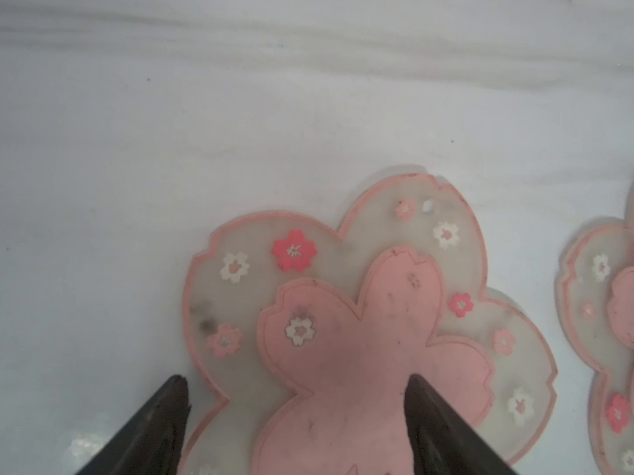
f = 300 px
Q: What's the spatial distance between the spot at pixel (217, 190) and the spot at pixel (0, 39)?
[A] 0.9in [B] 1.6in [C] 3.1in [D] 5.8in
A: C
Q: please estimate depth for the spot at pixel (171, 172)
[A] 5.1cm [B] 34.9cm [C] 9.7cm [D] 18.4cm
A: C
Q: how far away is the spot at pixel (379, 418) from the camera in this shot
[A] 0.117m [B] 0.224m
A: A
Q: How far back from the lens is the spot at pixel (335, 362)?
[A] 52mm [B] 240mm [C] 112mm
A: C
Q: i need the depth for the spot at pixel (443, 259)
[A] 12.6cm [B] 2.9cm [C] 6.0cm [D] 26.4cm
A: A
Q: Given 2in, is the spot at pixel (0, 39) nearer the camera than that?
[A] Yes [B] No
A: B
